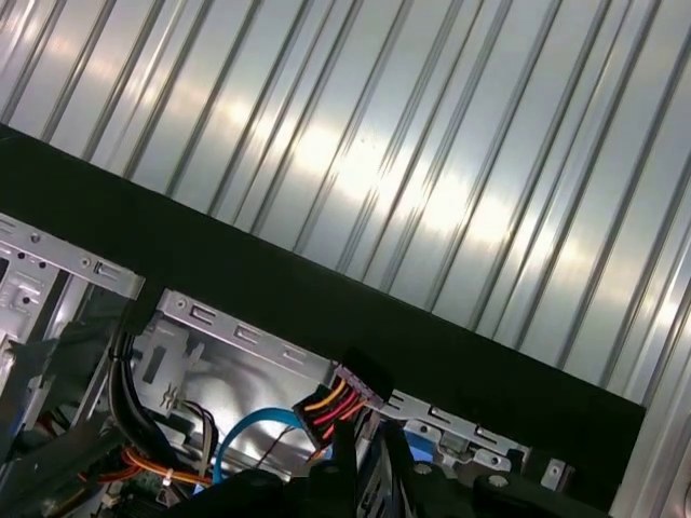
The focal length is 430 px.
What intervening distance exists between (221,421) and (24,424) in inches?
7.25

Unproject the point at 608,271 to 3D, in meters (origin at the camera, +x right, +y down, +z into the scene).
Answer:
(0.225, 0.007, 0.364)

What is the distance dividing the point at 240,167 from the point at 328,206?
0.084 m

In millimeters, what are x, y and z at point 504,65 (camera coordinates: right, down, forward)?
(138, -173, 369)

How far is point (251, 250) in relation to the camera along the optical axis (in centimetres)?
18.6

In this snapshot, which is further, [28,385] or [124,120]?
[124,120]

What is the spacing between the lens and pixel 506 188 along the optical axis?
366 mm

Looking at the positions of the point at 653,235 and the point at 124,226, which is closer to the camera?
the point at 124,226

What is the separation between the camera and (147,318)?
19.1 cm

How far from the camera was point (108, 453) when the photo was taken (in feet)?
1.057

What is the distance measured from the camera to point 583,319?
362mm

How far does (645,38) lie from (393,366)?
39.3cm

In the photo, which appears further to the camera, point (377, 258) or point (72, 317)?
point (377, 258)

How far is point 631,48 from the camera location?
37.2cm

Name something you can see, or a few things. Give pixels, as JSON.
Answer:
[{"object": "black cable connector", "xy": [348, 397]}]

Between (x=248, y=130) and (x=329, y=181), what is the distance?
8.4cm

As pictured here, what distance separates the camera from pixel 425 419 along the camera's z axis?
0.616 feet

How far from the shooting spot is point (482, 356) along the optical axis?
184 millimetres
